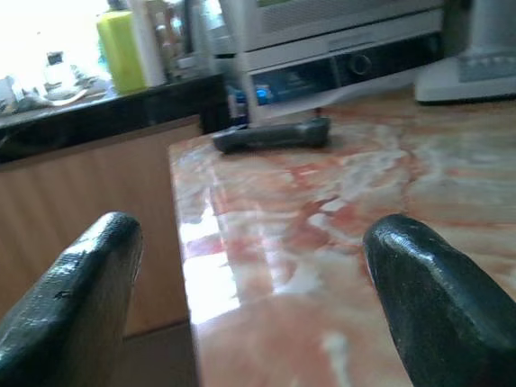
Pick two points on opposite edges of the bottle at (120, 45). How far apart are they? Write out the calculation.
Actual size ~ 8.3 cm
Endpoints: (104, 49), (136, 43)
Size in pixels = sqrt((136 - 104)**2 + (49 - 43)**2) = 33 px
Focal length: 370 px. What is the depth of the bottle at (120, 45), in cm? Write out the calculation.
Depth = focal length * actual size / size in pixels = 370 * 8.3 / 33 = 93.1 cm
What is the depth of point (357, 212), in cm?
33.9
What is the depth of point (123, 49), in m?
0.912
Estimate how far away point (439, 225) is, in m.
0.296
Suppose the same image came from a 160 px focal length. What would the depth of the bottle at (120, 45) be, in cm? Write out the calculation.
Depth = focal length * actual size / size in pixels = 160 * 8.3 / 33 = 40.2 cm
